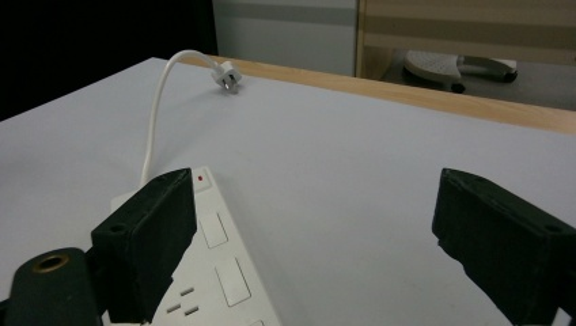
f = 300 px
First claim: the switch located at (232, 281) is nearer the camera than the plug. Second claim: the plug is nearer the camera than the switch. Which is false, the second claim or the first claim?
the second claim
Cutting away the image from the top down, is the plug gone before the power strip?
yes
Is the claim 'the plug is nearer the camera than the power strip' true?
no
